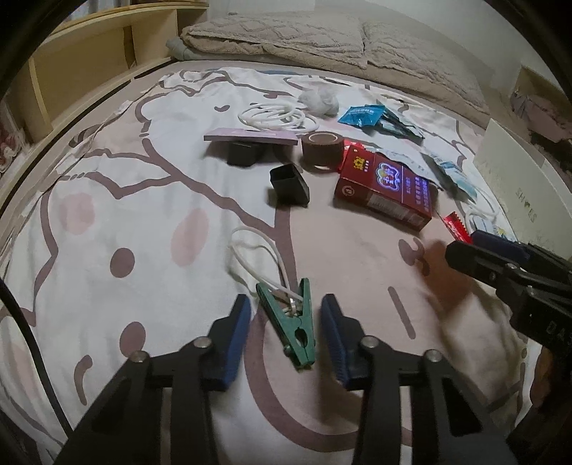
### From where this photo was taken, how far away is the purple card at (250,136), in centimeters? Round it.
The purple card at (250,136) sits about 19 centimeters away.

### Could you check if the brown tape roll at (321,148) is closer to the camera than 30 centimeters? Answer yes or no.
yes

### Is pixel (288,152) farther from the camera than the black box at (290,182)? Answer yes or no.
yes

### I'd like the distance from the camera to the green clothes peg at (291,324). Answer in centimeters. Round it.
The camera is 11 centimeters from the green clothes peg at (291,324).

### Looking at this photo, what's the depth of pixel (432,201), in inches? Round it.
8 inches or so.

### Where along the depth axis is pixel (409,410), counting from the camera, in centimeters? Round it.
Around 9 centimeters.

